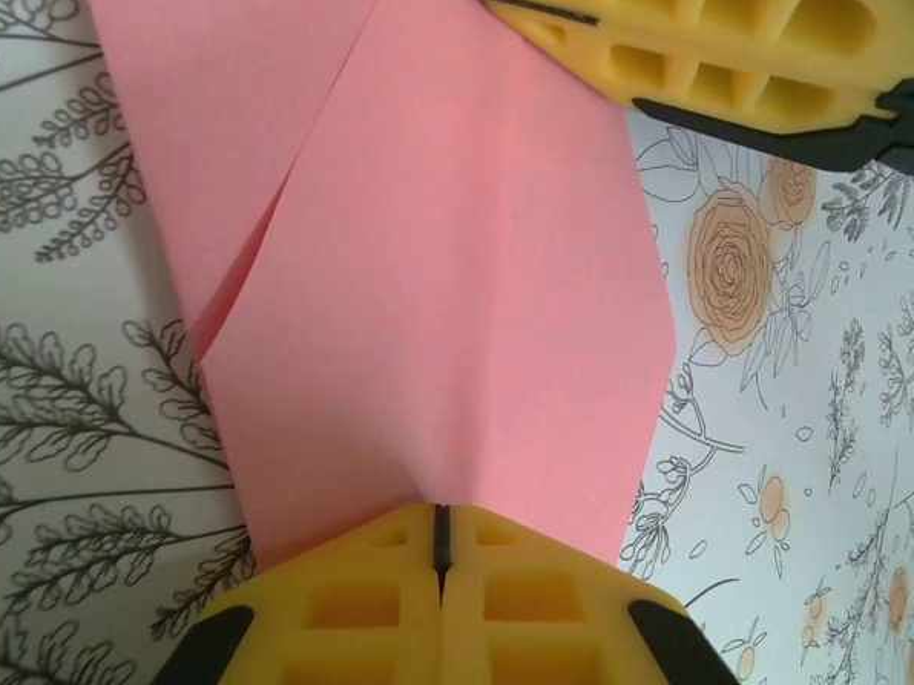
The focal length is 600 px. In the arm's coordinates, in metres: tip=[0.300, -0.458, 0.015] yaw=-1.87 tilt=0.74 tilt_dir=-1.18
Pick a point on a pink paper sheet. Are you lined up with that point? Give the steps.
Pink paper sheet: pixel (445, 333)
Spot straight below the gripper: (430, 531)
Offset right in the picture ≈ 0.002 m
Offset up in the picture ≈ 0.032 m
Picture right, in the arm's axes = (cos(yaw), sin(yaw)) = (cos(-1.87), sin(-1.87)) = (-0.295, -0.956)
Picture up, in the arm's axes = (-sin(yaw), cos(yaw)) = (0.956, -0.295)
Move = offset right × picture right + offset up × picture up = 0.002 × (-0.295, -0.956) + 0.032 × (0.956, -0.295) = (0.030, -0.011) m
Goal = tip + move = (0.300, -0.458) + (0.030, -0.011) = (0.330, -0.469) m
Distance to move = √(0.030² + (-0.011)²) = 0.032 m
Lined up (within 0.02 m)? 0.032 ≥ 0.02, so no
